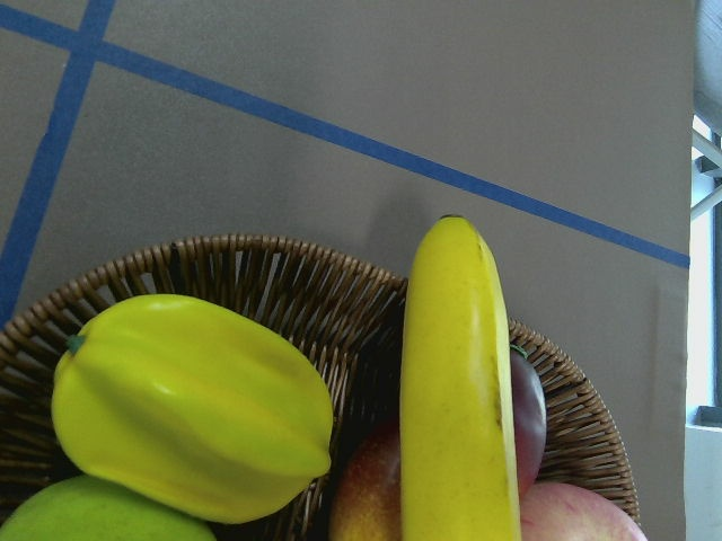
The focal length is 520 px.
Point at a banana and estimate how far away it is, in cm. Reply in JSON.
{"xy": [459, 496], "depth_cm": 16.1}
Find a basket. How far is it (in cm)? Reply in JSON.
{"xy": [336, 304], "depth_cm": 23.4}
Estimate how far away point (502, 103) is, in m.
0.324
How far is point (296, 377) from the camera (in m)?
0.195
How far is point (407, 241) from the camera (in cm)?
28.2
